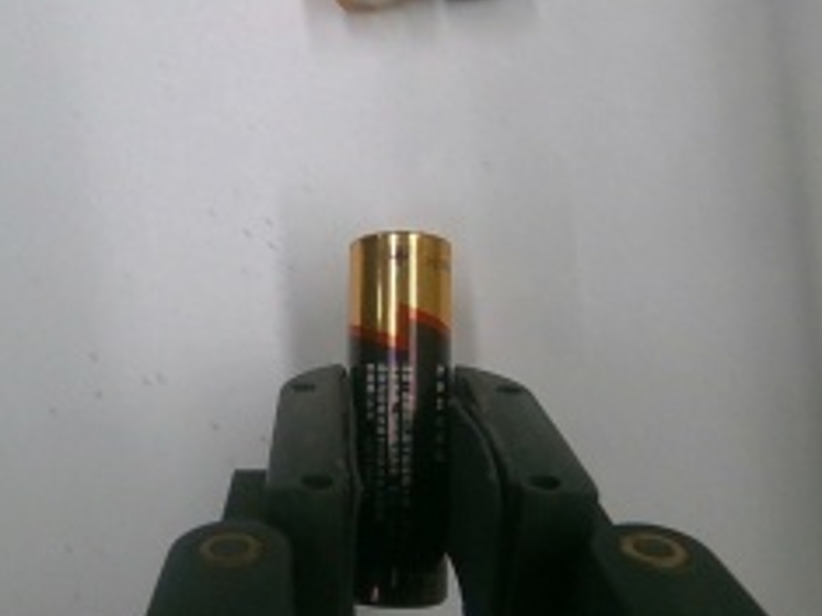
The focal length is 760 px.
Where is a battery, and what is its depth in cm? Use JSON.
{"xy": [397, 260], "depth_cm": 10.3}
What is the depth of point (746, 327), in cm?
12.6
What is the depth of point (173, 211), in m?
0.123
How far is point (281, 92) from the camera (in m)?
0.122
